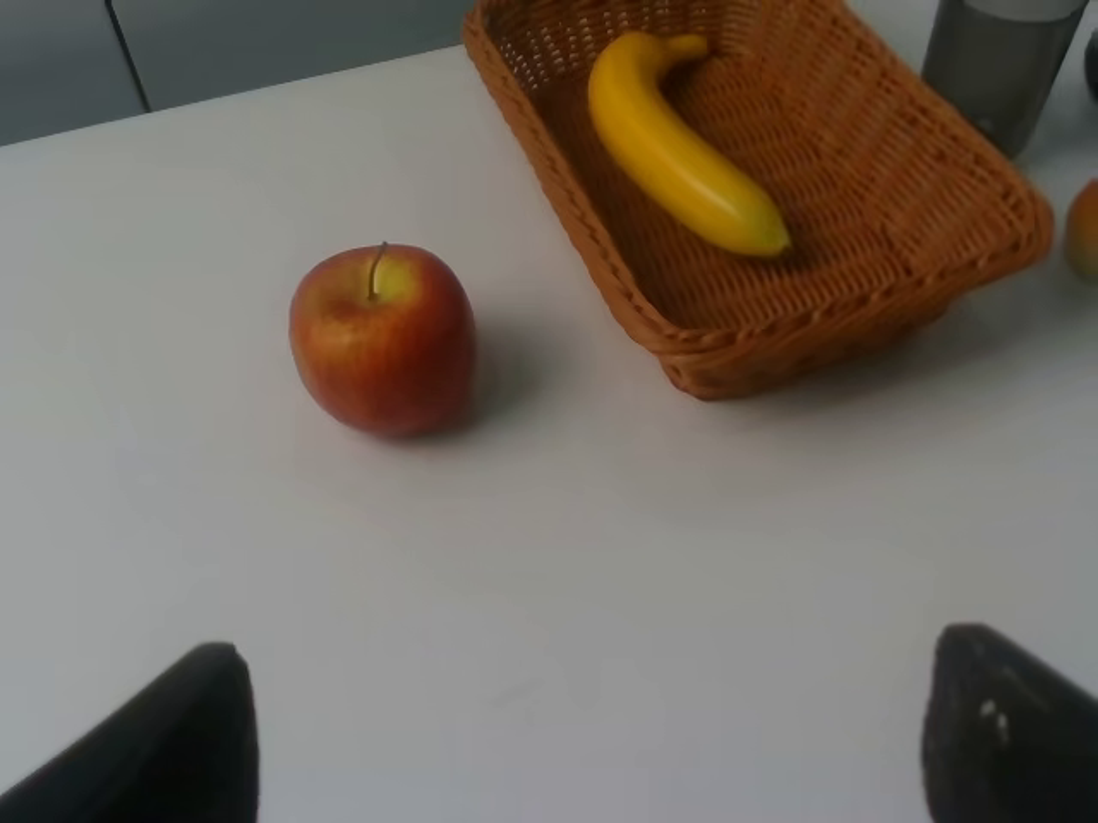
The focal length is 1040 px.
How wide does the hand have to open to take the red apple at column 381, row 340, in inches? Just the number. 3.0
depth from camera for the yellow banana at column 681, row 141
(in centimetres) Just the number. 52.7
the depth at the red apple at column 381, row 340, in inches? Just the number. 16.7
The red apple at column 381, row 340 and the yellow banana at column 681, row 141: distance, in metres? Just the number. 0.200
